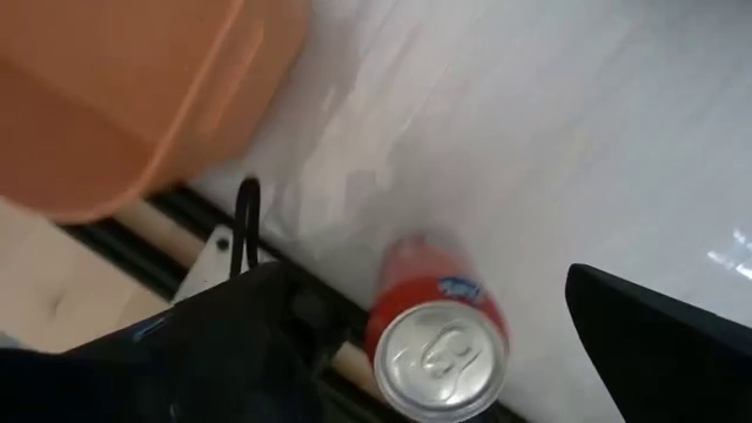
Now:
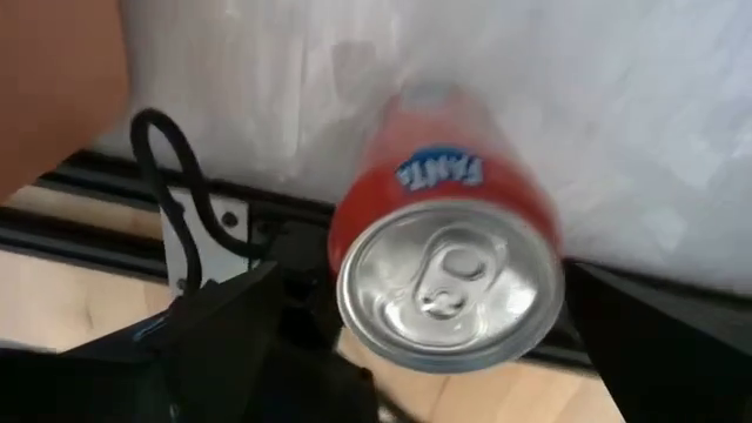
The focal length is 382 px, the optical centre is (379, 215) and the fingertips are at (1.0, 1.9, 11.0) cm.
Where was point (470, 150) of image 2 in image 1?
[476, 285]
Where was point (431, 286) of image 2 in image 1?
[436, 353]
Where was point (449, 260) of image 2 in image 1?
[451, 340]
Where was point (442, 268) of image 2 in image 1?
[446, 344]
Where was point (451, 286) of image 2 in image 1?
[447, 356]
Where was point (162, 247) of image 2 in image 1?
[187, 268]
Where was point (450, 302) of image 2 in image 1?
[442, 367]
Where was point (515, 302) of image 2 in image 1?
[475, 382]
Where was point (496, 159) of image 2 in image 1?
[487, 294]
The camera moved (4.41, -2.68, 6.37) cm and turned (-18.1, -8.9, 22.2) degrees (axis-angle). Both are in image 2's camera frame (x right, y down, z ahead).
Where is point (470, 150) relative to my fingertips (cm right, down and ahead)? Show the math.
In image 1: (476, 285)
Lens distortion: small
With the camera's turn undone = (476, 285) rotated by (18.1, 8.9, -22.2) degrees = (539, 110)
Disparity in x = 539 - 470 = 69 px
Pixels from centre = 539 - 379 = 160 px
Depth = (focal length * move right - pixels from centre * move ahead) / disparity = (382 * 4.41 - 160 * 6.37) / 69 = (1684.62 - 1019.2) / 69 = 665.42 / 69 = 9.6 cm
Right of the camera = (x - centre x) * depth / focal length = (470 - 379) * 9.6 / 382 = 2.3 cm
Down from the camera = (y - centre y) * depth / focal length = (150 - 215) * 9.6 / 382 = -1.6 cm
Offset = (right, down, depth) - fingertips = (2.3, -1.6, 9.6) - (1.0, 1.9, 11.0) = (1.3, -3.5, -1.4) cm
If I closed now, would that point be between the fingertips? no
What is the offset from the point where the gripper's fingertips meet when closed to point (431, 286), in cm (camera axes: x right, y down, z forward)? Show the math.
In image 1: (436, 353)
Lens distortion: small
With the camera's turn undone = (436, 353) rotated by (18.1, 8.9, -22.2) degrees = (518, 190)
Disparity in y = 190 - 286 = -96 px
Pixels from centre = 190 - 215 = -25 px
Depth = (focal length * move down - pixels from centre * move ahead) / disparity = (382 * (-2.68) - (-25) * 6.37) / (-96) = (-1023.76 - (-159.25)) / (-96) = -864.51 / (-96) = 9.0 cm
Right of the camera = (x - centre x) * depth / focal length = (431 - 379) * 9.0 / 382 = 1.2 cm
Down from the camera = (y - centre y) * depth / focal length = (286 - 215) * 9.0 / 382 = 1.7 cm
Offset = (right, down, depth) - fingertips = (1.2, 1.7, 9.0) - (1.0, 1.9, 11.0) = (0.2, -0.2, -2.0) cm
If I closed now, would that point be between the fingertips? yes
